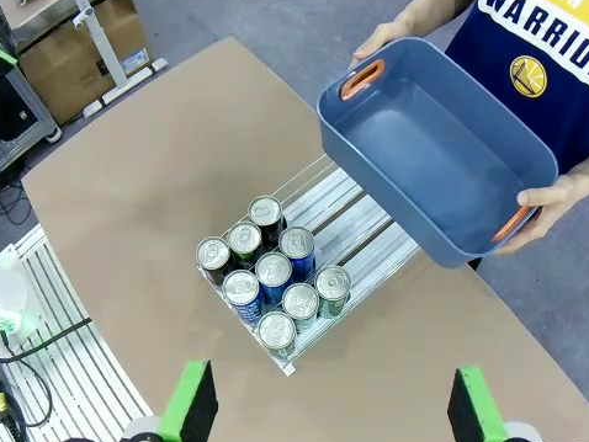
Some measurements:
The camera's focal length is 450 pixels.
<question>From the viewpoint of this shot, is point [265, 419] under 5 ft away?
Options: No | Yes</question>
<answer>Yes</answer>
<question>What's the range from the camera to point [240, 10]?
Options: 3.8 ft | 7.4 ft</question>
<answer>7.4 ft</answer>
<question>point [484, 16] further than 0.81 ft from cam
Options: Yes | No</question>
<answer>Yes</answer>
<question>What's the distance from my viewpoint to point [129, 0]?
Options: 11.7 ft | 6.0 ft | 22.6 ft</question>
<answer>6.0 ft</answer>
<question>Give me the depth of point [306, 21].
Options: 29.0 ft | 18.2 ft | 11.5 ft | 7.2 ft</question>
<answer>7.2 ft</answer>
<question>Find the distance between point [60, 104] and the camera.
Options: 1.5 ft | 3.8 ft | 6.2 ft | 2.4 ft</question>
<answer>6.2 ft</answer>
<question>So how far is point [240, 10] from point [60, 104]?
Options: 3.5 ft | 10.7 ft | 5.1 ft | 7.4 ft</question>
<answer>3.5 ft</answer>
